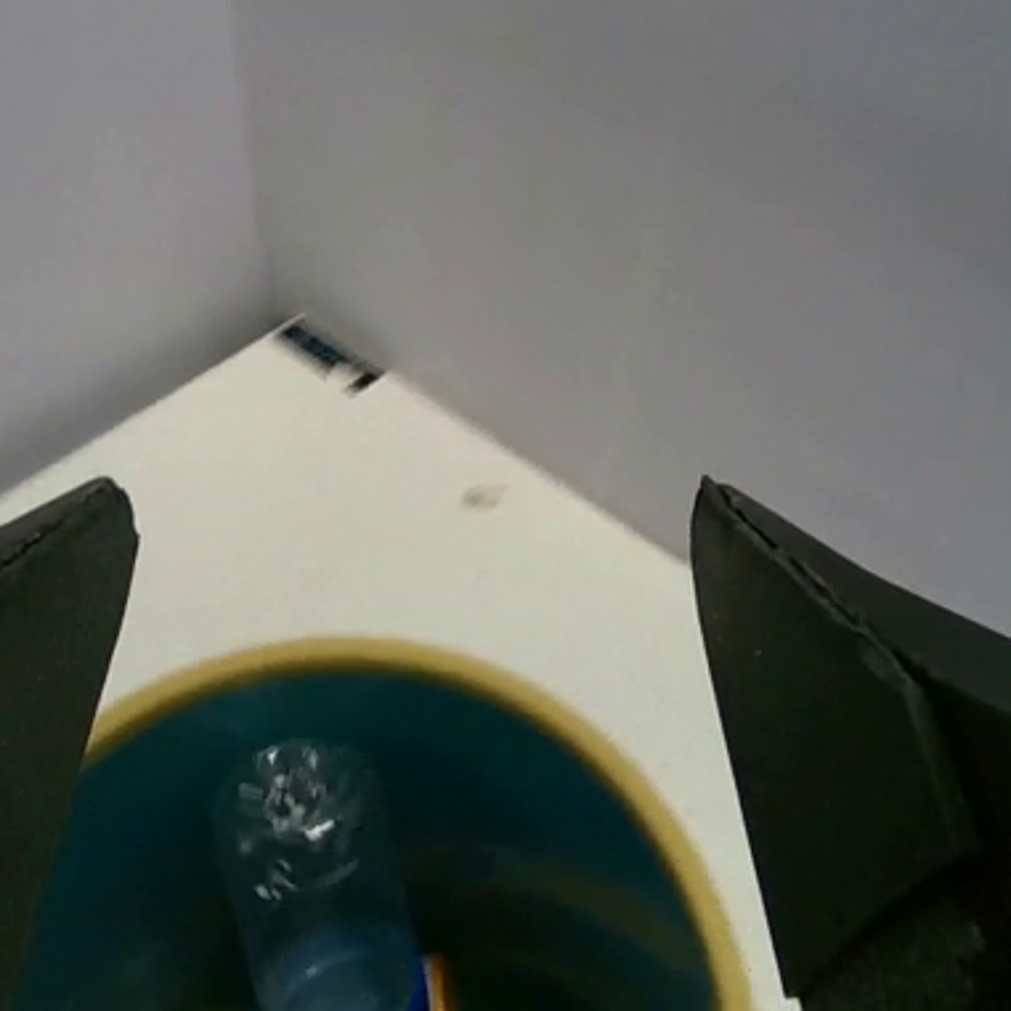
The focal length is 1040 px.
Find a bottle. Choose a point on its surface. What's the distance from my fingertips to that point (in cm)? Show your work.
Where the fingertips would meet: pixel (410, 506), depth ≈ 14.9 cm
Bottle: pixel (298, 813), depth ≈ 39.8 cm
Ahead = object depth − fingertip depth = 39.8 − 14.9 = 24.9 cm
Right of the fingertips ≈ -5.4 cm
Down from the fingertips ≈ 14.6 cm
Distance = √(ahead² + right² + down²) = √(24.9² + (-5.4)² + 14.6²) = 29.4 cm
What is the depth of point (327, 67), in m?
0.755
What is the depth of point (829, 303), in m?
0.566
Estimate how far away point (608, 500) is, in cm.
77.7
